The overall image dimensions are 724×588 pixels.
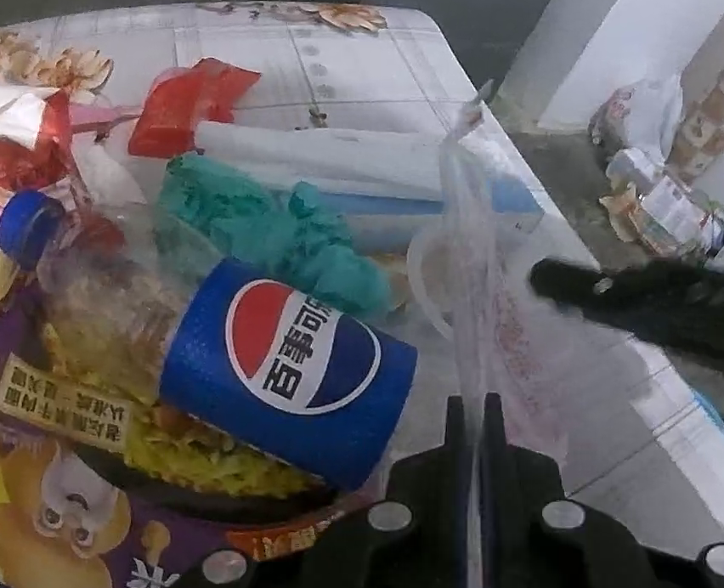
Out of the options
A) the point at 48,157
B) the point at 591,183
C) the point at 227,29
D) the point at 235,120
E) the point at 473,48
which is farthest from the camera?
the point at 591,183

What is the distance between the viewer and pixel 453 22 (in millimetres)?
1007

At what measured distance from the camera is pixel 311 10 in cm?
41.6

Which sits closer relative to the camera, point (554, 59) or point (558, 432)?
point (558, 432)

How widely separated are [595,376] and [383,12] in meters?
0.379

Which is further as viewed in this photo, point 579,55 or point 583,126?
point 583,126

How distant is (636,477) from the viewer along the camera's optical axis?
241mm

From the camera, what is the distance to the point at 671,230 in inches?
45.97

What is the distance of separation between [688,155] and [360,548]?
5.501 feet

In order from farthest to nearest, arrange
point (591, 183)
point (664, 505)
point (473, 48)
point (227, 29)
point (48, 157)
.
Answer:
point (591, 183)
point (473, 48)
point (227, 29)
point (664, 505)
point (48, 157)

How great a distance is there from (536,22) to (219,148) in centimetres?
116.4

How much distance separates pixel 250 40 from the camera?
14.56 inches

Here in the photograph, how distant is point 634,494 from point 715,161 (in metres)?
1.585

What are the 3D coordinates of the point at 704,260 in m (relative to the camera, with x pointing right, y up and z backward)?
(0.906, 0.091, -1.177)

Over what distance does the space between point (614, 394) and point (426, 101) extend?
0.263 m

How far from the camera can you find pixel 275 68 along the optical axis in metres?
0.361

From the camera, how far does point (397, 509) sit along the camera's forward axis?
0.266ft

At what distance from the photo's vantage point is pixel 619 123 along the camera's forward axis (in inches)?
52.12

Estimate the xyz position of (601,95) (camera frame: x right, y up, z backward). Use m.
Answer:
(0.681, 0.591, -1.339)

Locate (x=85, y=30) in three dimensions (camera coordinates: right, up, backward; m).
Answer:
(-0.224, 0.197, -0.327)

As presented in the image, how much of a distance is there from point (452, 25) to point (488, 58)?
0.198m

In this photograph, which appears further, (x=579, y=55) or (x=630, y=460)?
(x=579, y=55)

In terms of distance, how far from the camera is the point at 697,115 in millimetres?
1272
